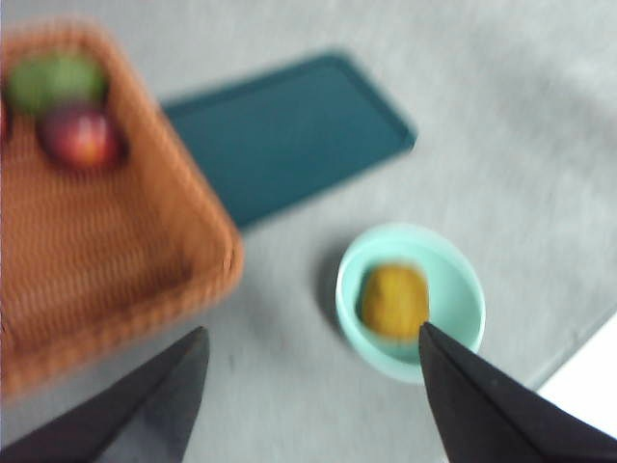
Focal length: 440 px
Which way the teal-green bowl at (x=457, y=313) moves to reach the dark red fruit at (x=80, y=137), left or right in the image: left.
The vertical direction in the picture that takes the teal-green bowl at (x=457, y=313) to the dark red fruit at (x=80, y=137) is up.
